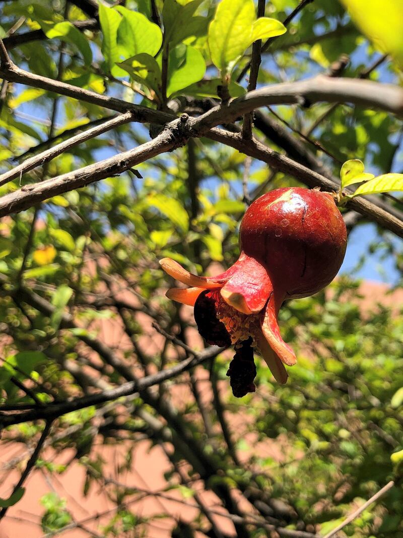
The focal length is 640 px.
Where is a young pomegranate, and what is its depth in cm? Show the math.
Location: (266, 279)
Edges: (227, 374), (321, 192)
Size in pixels = √((321 - 227)² + (374 - 192)²) = 205 px
Real size ≈ 6.7 cm
Distance = focal length × real size / size in pixels = 640 × 6.7 / 205 = 20.9 cm
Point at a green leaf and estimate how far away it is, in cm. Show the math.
Location: (110, 38)
Edges: (102, 3), (114, 75)
Size in pixels = √((114 - 102)² + (75 - 3)²) = 73 px
Real size ≈ 2.6 cm
Distance = focal length × real size / size in pixels = 640 × 2.6 / 73 = 22.8 cm
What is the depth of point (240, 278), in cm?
20.8
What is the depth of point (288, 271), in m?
0.208
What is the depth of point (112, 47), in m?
0.226
